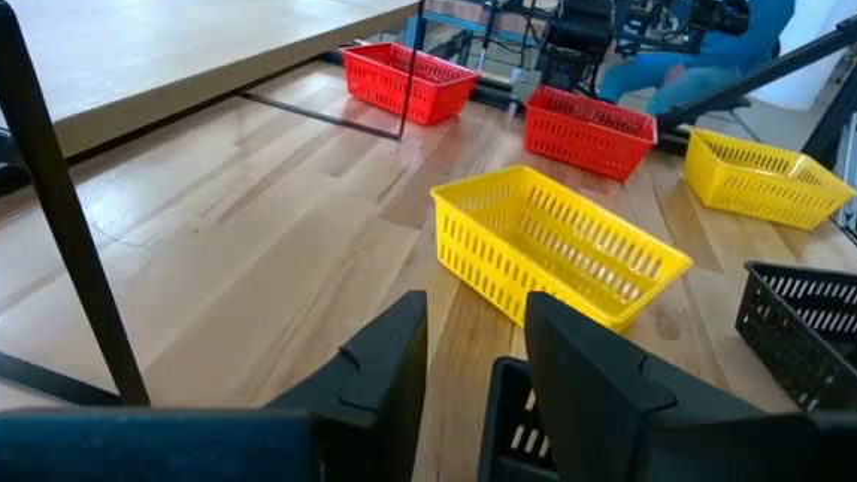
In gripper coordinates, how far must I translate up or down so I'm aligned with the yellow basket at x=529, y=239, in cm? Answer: 8.9 down
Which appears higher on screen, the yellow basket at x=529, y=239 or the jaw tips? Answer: the yellow basket at x=529, y=239
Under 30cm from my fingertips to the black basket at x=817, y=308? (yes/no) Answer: no
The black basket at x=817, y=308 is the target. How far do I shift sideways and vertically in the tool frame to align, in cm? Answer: 27.5 right, 12.3 down
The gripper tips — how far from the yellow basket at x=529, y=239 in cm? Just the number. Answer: 30.3
